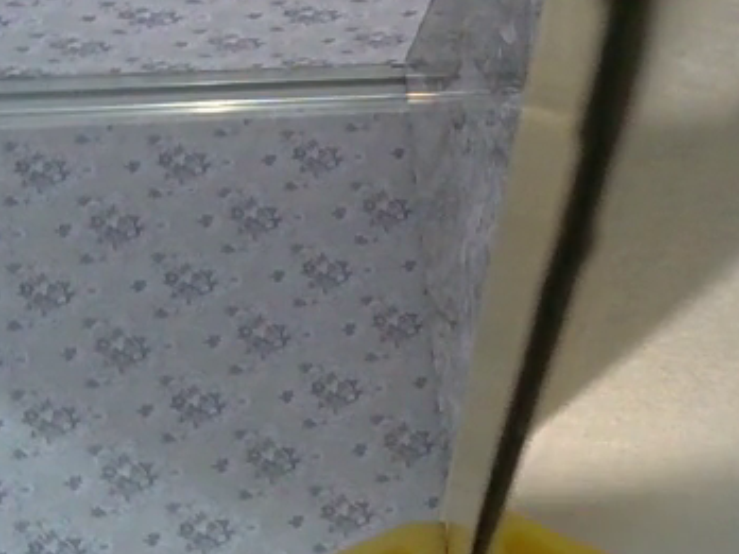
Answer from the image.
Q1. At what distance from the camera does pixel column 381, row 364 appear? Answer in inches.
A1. 32.3

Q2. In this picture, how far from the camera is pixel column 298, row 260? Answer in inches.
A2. 32.5

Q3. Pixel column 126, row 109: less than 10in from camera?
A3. No.

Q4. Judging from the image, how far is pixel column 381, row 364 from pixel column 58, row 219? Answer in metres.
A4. 0.335

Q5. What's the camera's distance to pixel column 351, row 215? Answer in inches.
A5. 32.9

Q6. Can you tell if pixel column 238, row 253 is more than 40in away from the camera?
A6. No.

